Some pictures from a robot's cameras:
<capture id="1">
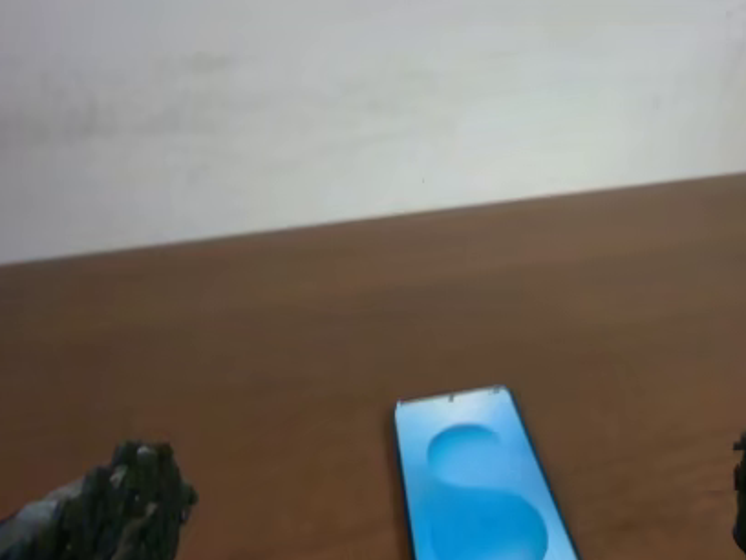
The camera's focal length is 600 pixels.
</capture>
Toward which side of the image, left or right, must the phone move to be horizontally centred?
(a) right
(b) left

b

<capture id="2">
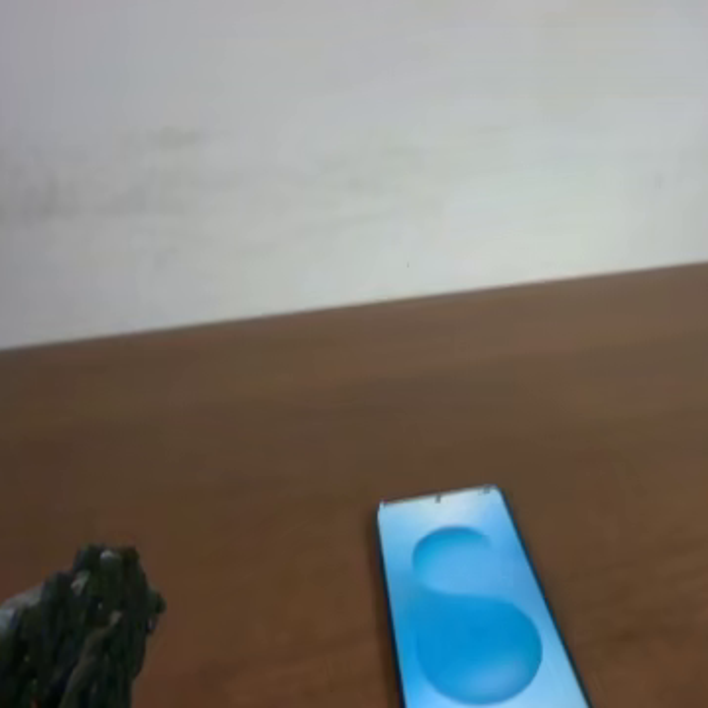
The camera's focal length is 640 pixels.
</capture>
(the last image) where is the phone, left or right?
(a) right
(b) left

a

